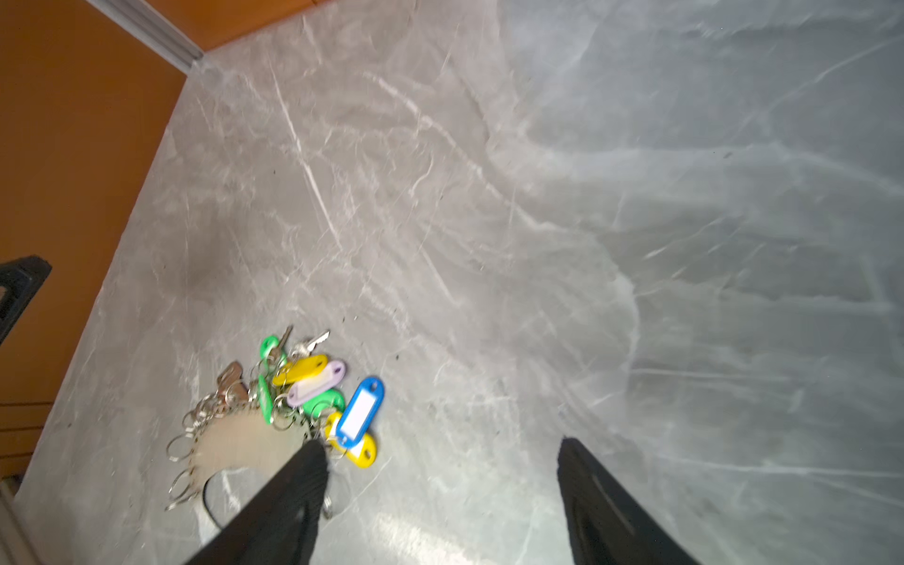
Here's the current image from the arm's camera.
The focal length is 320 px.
Query: Estimate how much forward motion is left before the fingertips come level with the yellow-tagged key seen at x=306, y=367.
Result: 143 mm
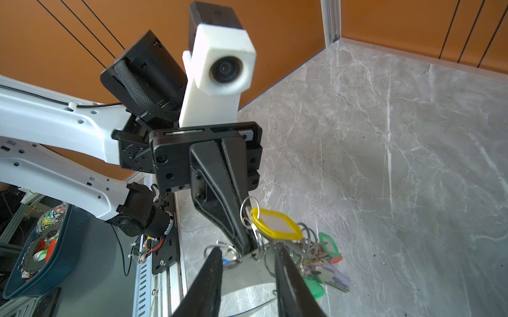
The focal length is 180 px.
Query: Estimate how much forward motion is left before the fingertips come level with the yellow tag.
Result: 17 mm
